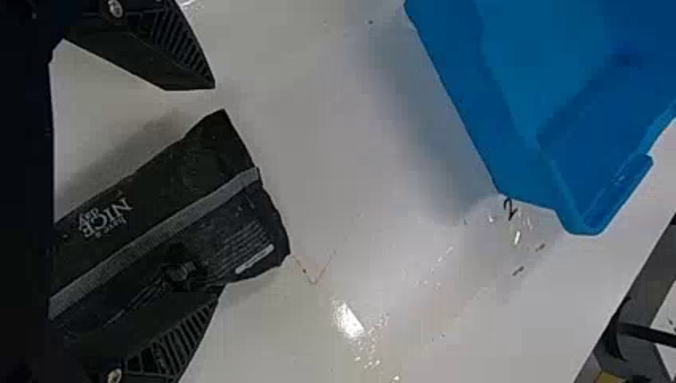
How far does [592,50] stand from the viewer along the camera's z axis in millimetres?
382

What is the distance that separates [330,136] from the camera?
9.31 inches

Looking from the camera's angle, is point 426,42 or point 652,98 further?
point 652,98

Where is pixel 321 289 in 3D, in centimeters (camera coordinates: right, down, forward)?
(-1.5, 6.6, 22.9)

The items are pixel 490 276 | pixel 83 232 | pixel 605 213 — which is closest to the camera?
pixel 83 232

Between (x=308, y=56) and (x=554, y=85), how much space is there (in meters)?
0.265

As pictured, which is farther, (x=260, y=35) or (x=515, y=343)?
(x=515, y=343)

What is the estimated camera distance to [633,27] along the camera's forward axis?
14.93 inches

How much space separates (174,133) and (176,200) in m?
0.054

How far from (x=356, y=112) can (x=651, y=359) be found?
2593 mm

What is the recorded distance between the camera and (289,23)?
226 mm

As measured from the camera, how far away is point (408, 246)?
0.861 feet

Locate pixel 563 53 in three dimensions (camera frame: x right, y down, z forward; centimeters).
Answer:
(23.0, -14.3, 35.9)

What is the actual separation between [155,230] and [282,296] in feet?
0.305

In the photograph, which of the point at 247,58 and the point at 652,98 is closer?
the point at 247,58

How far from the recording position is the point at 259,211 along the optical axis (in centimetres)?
17.6

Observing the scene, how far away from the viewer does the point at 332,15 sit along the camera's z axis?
0.240 metres

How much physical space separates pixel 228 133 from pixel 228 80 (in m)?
0.051

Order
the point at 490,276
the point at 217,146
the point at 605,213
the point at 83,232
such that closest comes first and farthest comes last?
the point at 83,232, the point at 217,146, the point at 605,213, the point at 490,276

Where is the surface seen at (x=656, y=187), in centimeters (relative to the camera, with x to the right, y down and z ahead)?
(40.2, -0.3, 44.1)

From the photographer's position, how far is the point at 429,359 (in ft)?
0.876

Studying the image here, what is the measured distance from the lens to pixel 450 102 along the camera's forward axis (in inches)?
11.28

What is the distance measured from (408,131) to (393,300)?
0.419ft
